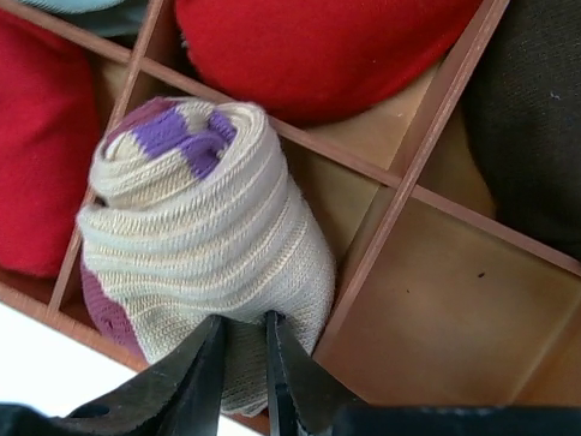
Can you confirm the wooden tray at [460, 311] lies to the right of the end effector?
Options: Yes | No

Yes

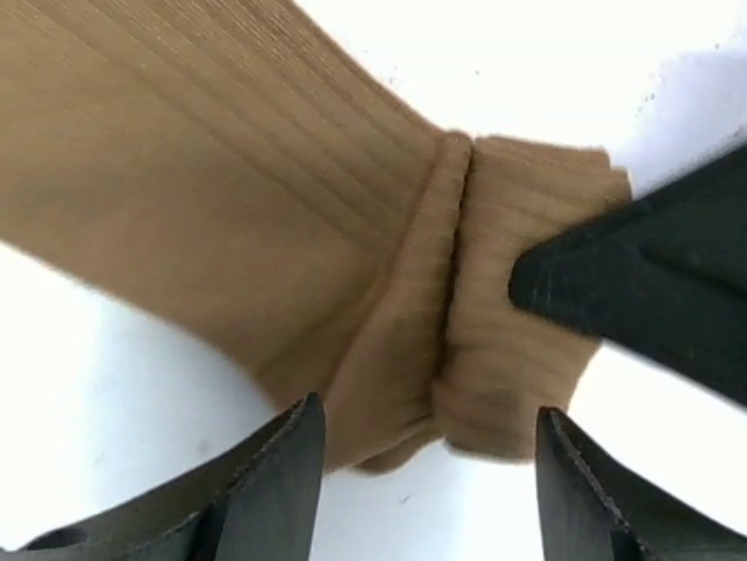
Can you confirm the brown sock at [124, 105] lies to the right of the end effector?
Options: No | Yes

No

